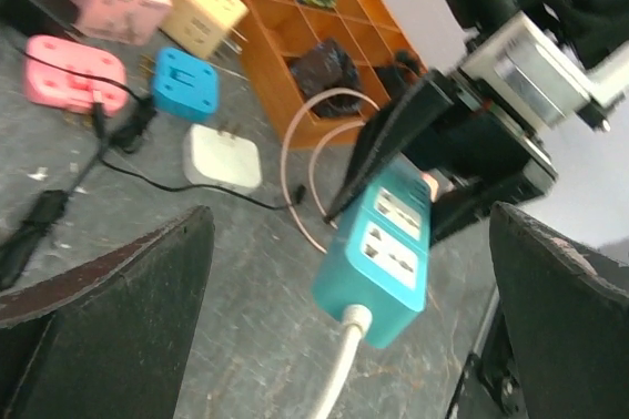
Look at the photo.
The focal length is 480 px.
1. In the camera image, which side of the blue plug located at (186, 75) is the gripper on: left or right?
Options: right | left
right
2. To reach the black adapter located at (36, 9), which way would the blue plug located at (186, 75) need to slide across the image, right or left?
Options: left | right
left
3. Which is it in the photo: is the blue plug located at (186, 75) up or down from the black adapter located at (36, 9)?
Options: down | up
down
4. Would the gripper fingertips undershoot the black adapter located at (36, 9) given a forward move of 88 mm?
Options: Yes | No
Yes
